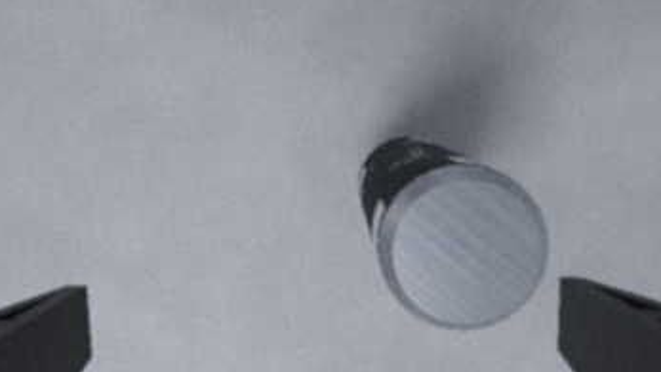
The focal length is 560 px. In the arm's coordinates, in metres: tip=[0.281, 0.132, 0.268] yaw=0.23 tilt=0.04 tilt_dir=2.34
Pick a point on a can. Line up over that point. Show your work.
Can: pixel (452, 233)
Spot straight below the gripper: (326, 178)
Gap right in the picture ≈ 0.039 m
Gap up in the picture ≈ 0.002 m
Picture right, in the arm's axes = (cos(yaw), sin(yaw)) = (cos(0.23), sin(0.23)) = (0.974, 0.228)
Picture up, in the arm's axes = (-sin(yaw), cos(yaw)) = (-0.228, 0.974)
Move = gap right × picture right + gap up × picture up = 0.039 × (0.974, 0.228) + 0.002 × (-0.228, 0.974) = (0.038, 0.011) m
Goal = tip + move = (0.281, 0.132) + (0.038, 0.011) = (0.319, 0.143) m
Length of the move = √(0.038² + 0.011²) = 0.040 m
Lined up already (within 0.02 m)? 0.040 ≥ 0.02, so no
